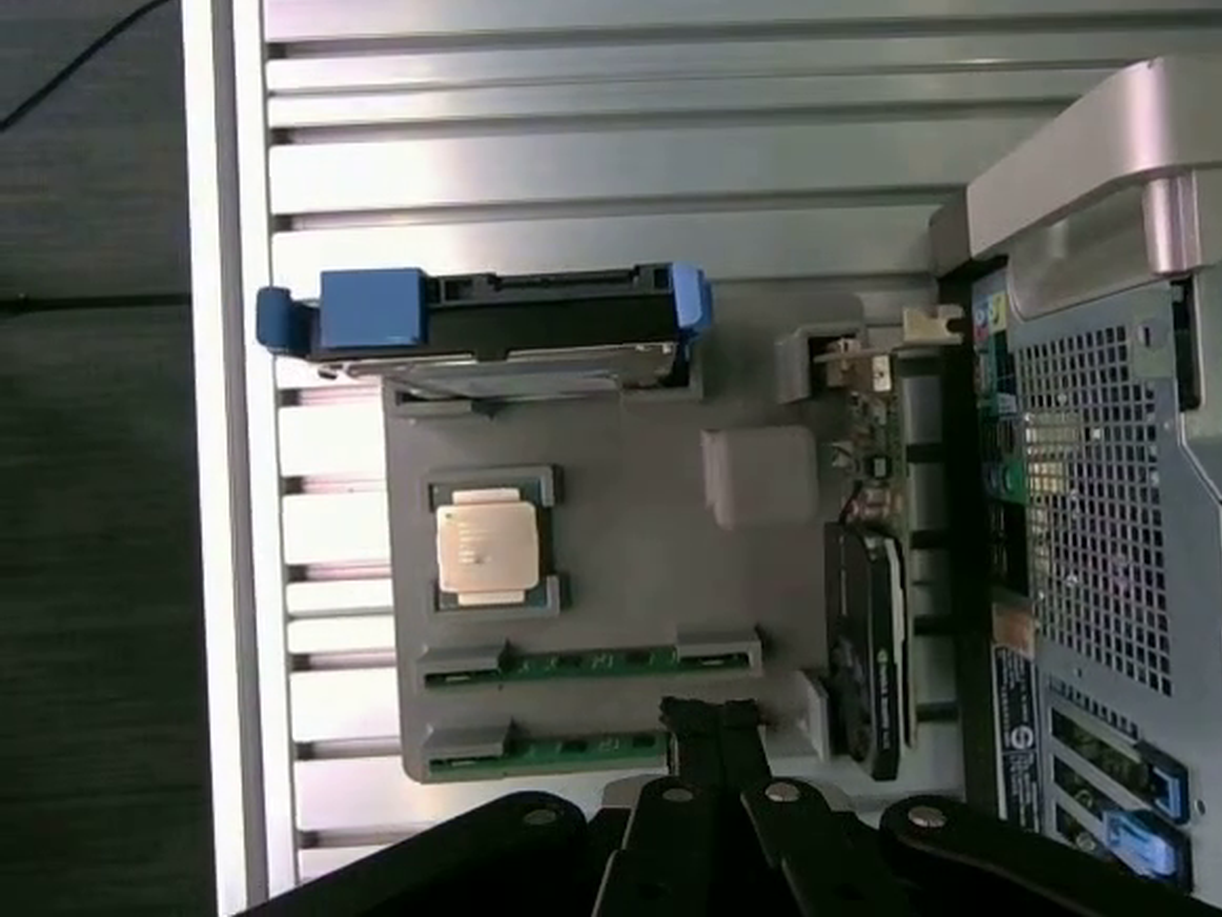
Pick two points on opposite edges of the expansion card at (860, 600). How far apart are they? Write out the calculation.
True size: about 16.2 cm
Endpoints: (844, 748), (888, 346)
Size in pixels = sqrt((888 - 844)^2 + (748 - 346)^2) = 404 px
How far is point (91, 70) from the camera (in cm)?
122.5
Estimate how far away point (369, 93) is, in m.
0.380
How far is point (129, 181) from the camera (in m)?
1.221
